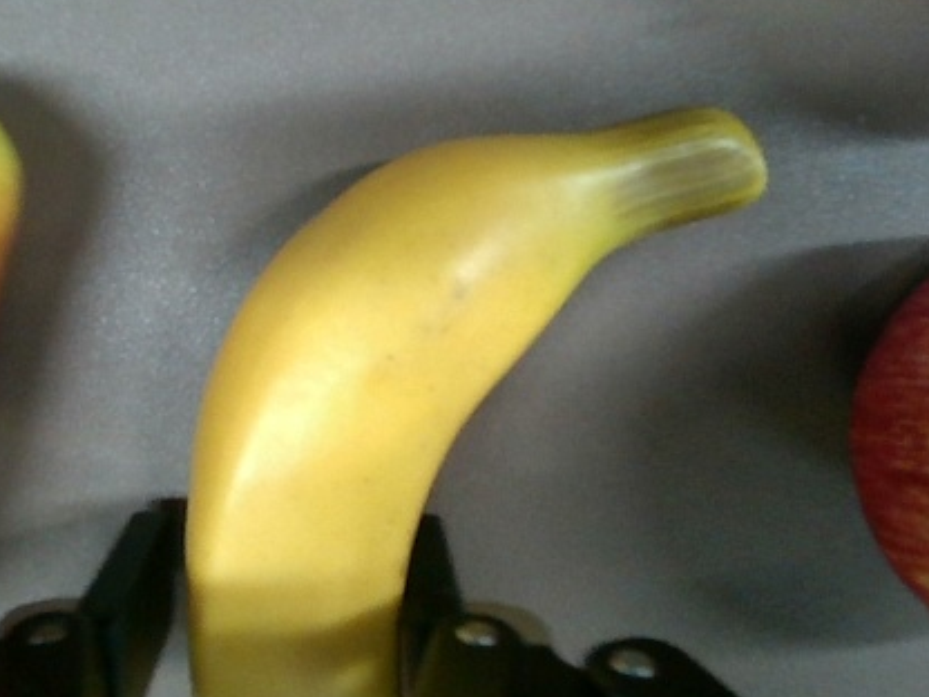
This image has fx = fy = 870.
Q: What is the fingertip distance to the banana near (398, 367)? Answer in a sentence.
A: The distance from the fingertips to the banana near (398, 367) is 71 mm.
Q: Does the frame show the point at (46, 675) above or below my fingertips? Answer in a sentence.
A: The point at (46, 675) appears below the fingertips in the frame.
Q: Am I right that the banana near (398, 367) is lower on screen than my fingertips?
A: No.
